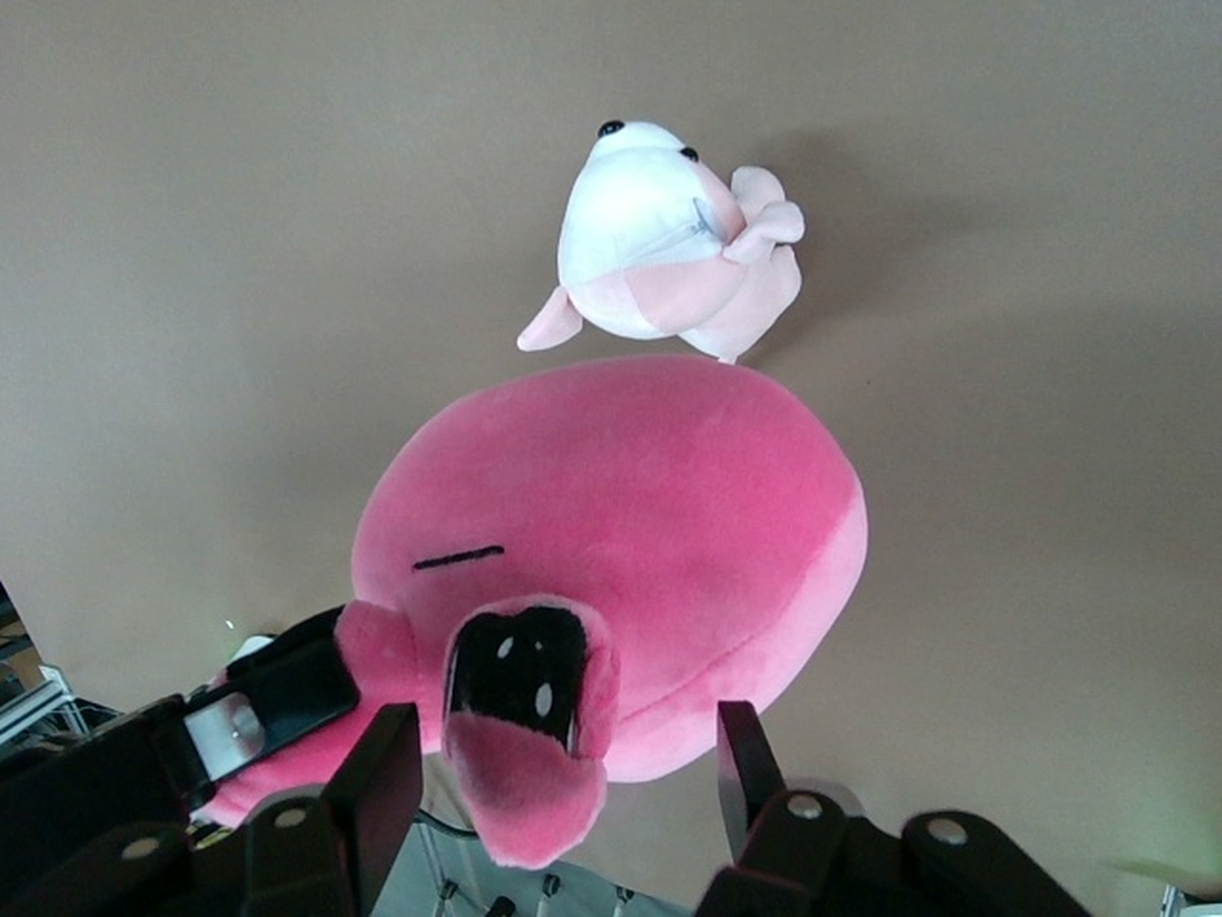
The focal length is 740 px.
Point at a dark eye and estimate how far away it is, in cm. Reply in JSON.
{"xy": [520, 684], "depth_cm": 16.2}
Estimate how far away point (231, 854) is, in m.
0.11
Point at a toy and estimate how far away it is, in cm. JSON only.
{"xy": [669, 497], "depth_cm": 18.8}
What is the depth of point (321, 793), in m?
0.12
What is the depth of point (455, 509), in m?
0.20
